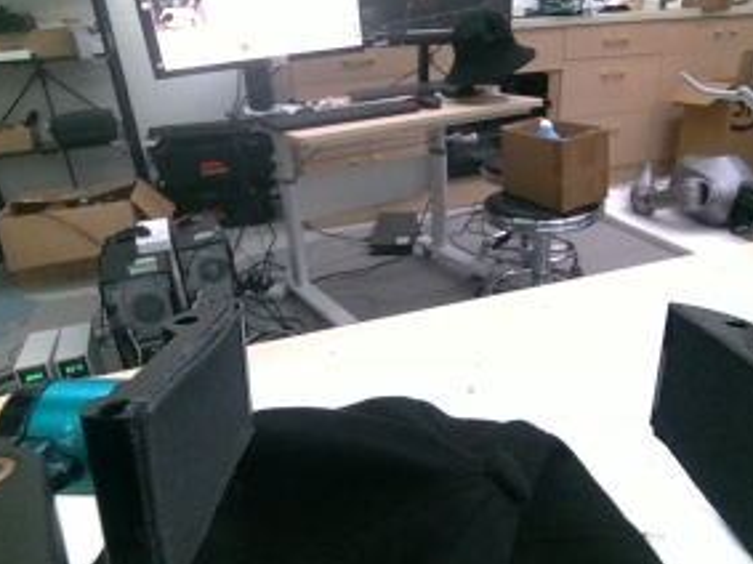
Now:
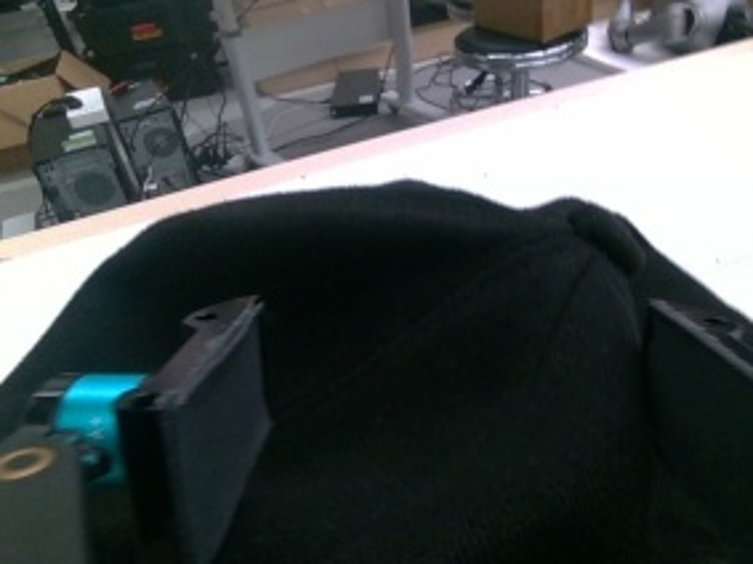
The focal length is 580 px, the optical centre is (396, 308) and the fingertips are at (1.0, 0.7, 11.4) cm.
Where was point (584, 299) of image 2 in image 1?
[477, 523]
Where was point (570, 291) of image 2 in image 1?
[471, 517]
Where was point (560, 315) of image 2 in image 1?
[462, 532]
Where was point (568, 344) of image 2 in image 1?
[463, 553]
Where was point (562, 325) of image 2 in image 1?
[462, 540]
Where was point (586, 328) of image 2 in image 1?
[475, 544]
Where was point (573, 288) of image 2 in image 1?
[472, 515]
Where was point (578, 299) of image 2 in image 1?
[474, 523]
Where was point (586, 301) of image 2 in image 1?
[478, 525]
